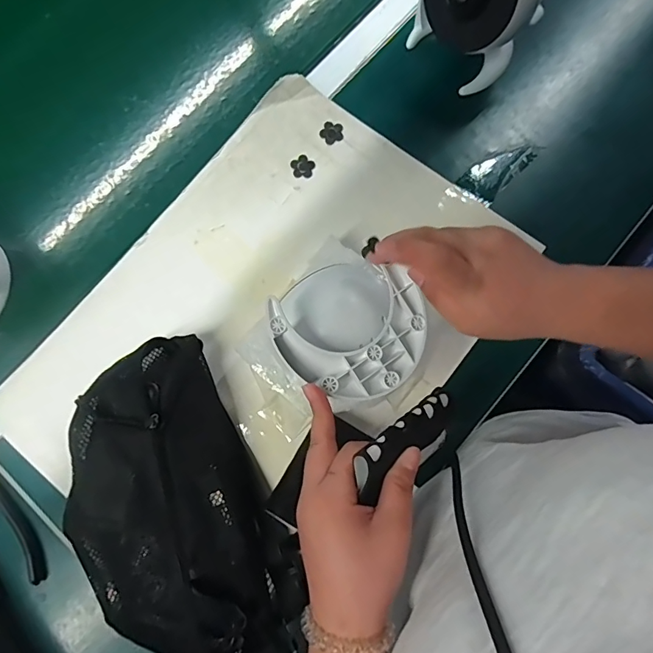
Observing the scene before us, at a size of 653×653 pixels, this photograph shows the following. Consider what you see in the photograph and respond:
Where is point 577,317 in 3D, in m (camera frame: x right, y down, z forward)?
(0.161, -0.006, 0.288)

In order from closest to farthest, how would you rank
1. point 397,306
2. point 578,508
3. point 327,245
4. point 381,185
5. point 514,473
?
point 578,508 < point 514,473 < point 397,306 < point 327,245 < point 381,185

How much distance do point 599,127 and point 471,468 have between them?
422mm

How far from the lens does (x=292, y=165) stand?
499mm

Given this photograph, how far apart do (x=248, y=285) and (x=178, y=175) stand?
0.158 m

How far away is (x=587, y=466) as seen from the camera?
0.710ft

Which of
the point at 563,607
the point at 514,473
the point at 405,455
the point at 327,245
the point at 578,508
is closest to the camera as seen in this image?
the point at 563,607

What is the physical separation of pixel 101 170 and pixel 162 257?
13.7 cm

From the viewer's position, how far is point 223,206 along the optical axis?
1.595 ft

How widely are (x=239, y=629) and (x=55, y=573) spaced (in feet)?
0.616

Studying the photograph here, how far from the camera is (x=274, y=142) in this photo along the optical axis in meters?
0.503

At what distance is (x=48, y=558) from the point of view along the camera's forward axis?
0.428m

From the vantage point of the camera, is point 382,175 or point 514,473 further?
point 382,175

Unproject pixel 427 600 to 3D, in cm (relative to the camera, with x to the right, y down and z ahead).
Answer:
(5.3, 14.4, 23.5)

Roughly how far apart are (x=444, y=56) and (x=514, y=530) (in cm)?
51.0

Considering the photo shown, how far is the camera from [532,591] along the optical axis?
0.192 metres

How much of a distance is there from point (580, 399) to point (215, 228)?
1.869 feet

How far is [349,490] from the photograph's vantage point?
0.269m

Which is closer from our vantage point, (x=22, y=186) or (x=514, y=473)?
(x=514, y=473)

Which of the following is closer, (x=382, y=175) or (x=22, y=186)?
(x=382, y=175)

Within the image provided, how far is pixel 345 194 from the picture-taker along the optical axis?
1.608 feet

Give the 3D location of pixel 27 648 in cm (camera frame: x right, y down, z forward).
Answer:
(-27.1, 29.2, 40.6)

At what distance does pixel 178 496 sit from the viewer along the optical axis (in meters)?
0.384
